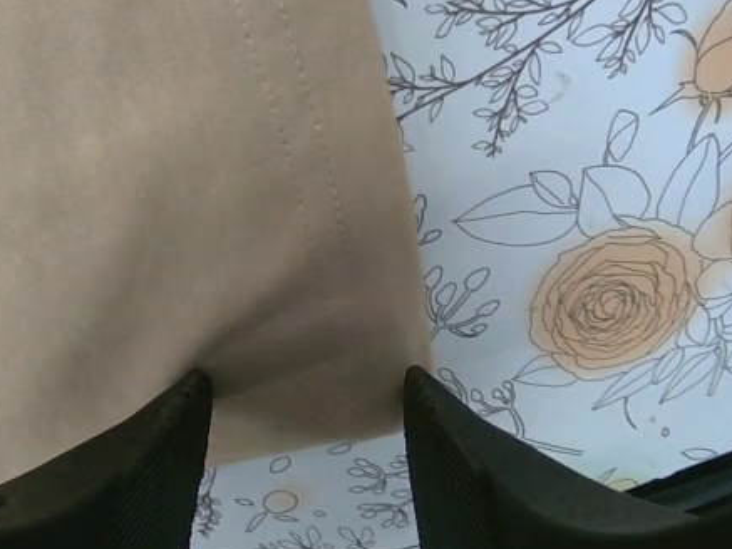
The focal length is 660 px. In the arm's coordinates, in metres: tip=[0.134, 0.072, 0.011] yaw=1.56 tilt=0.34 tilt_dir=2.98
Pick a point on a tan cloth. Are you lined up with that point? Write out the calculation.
Tan cloth: pixel (87, 164)
Where the gripper would land: (303, 373)
Offset right in the image ≈ -0.041 m
Offset up in the image ≈ 0.052 m
Image right, in the arm's axes = (cos(yaw), sin(yaw)) = (cos(1.56), sin(1.56)) = (0.011, 1.000)
Image up, in the arm's axes = (-sin(yaw), cos(yaw)) = (-1.000, 0.011)
Move = offset right × image right + offset up × image up = -0.041 × (0.011, 1.000) + 0.052 × (-1.000, 0.011) = (-0.052, -0.040) m
Target = tip + move = (0.134, 0.072) + (-0.052, -0.040) = (0.082, 0.032) m
Distance to move = √((-0.052)² + (-0.040)²) = 0.066 m
Lined up (within 0.02 m)? 0.066 ≥ 0.02, so no
